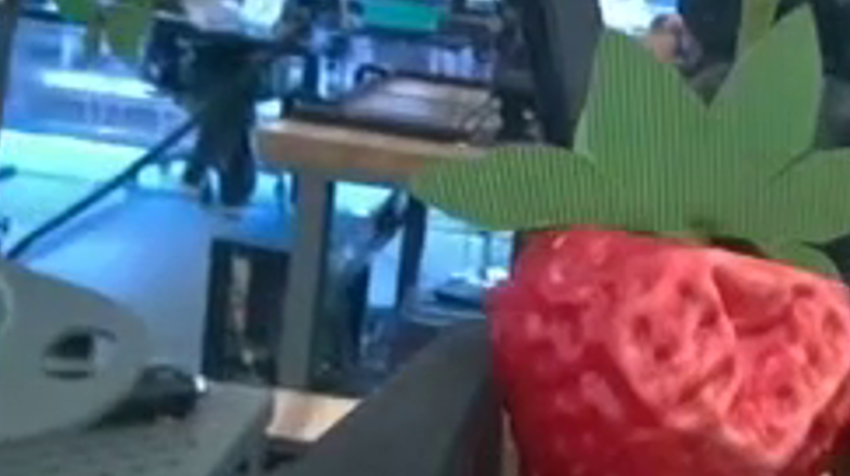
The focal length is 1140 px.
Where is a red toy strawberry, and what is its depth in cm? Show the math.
Pixel: (683, 348)
Edges: (572, 153), (818, 475)
Apparent size = sqrt((818 - 572)^2 + (475 - 153)^2) = 405 px
Actual size ≈ 3.3 cm
Distance from the camera = focal length * actual size / apparent size = 1140 * 3.3 / 405 = 9.3 cm
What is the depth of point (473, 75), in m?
2.385
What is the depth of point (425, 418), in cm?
8.1
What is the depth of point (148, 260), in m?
3.499
